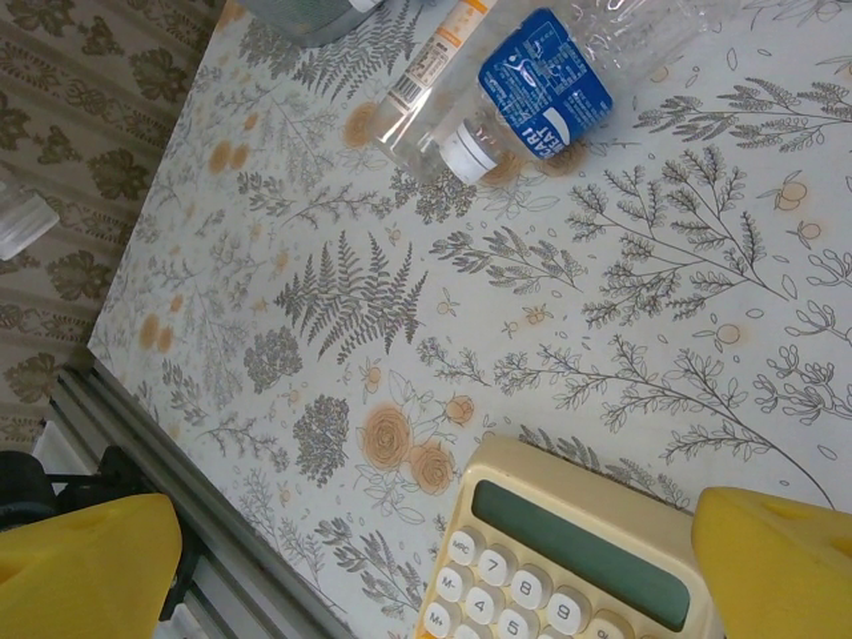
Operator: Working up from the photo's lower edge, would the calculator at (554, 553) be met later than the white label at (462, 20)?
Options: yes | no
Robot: no
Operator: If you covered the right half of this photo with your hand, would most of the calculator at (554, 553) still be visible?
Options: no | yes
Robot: no
